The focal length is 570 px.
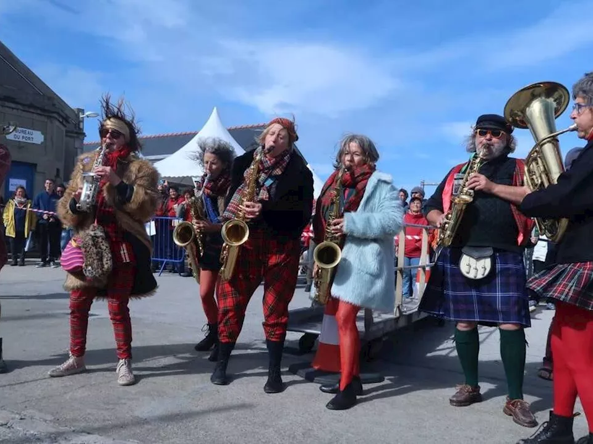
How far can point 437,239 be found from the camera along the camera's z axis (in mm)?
3886

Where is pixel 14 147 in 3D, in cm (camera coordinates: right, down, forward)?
(-769, -202, 1515)

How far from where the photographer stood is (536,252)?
9837 mm

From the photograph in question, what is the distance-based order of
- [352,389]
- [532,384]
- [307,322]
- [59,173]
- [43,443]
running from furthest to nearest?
[59,173], [307,322], [532,384], [352,389], [43,443]

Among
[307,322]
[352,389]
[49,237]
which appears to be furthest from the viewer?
[49,237]

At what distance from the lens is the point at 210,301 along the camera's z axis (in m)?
4.99

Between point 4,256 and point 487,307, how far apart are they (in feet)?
11.2

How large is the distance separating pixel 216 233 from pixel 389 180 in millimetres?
1575

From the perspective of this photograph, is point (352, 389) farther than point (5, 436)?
Yes

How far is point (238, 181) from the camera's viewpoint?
4.15m

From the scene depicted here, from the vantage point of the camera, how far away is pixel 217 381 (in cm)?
399

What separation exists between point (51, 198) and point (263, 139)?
31.0ft

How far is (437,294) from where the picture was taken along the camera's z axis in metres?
3.98

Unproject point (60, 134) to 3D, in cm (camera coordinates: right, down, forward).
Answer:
(-722, -269, 1709)

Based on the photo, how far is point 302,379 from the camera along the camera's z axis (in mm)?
4337

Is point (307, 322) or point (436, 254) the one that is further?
point (307, 322)

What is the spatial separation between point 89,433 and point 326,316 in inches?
80.0

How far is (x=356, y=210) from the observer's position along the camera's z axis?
3.99 meters

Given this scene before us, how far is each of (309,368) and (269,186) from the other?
1.51 meters

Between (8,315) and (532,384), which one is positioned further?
(8,315)

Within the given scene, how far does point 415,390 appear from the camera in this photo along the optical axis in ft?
13.9

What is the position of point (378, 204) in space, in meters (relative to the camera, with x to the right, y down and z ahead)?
(0.55, -0.12, 3.88)

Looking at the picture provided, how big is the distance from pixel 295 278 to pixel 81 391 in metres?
1.63
